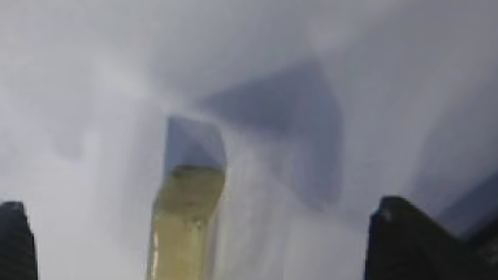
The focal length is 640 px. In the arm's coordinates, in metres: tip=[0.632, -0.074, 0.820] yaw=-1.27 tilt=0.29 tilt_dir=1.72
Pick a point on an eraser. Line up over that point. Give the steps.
Eraser: pixel (178, 271)
Spot straight below the gripper: (200, 209)
Offset right in the image: about -0.003 m
Offset up in the image: about -0.012 m
Image right, in the arm's axes = (cos(yaw), sin(yaw)) = (cos(-1.27), sin(-1.27)) = (0.296, -0.955)
Image up, in the arm's axes = (-sin(yaw), cos(yaw)) = (0.955, 0.296)
Move = offset right * image right + offset up * image up = -0.003 * (0.296, -0.955) + (-0.012) * (0.955, 0.296) = (-0.012, -0.001) m
Goal = tip + move = (0.632, -0.074) + (-0.012, -0.001) = (0.620, -0.075) m
Length of the move = sqrt((-0.012)^2 + (-0.001)^2) = 0.012 m
Lined up already (within 0.02 m)? 0.012 < 0.02, so yes
